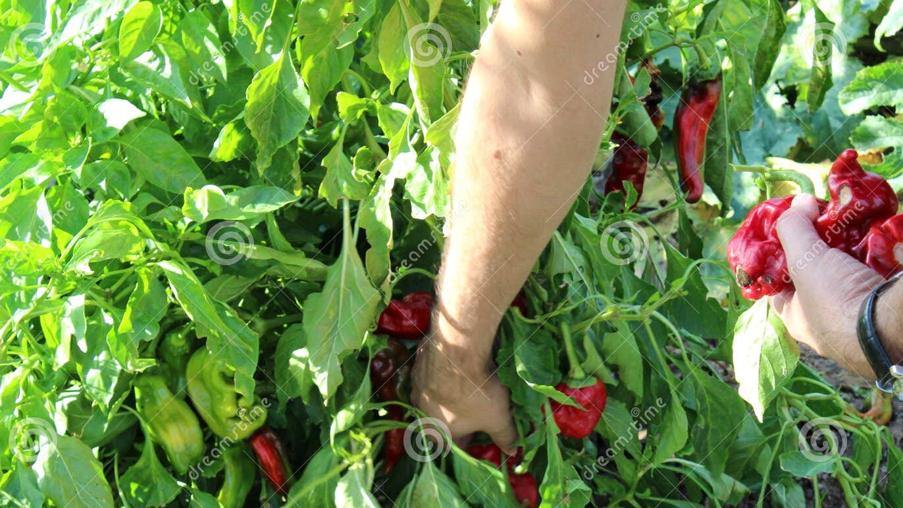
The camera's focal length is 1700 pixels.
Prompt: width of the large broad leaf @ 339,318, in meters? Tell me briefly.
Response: Something like 0.05 m.

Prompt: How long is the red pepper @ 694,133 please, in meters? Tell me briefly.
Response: 0.10 m, roughly.

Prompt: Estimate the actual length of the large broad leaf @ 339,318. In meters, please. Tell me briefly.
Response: Approximately 0.12 m.

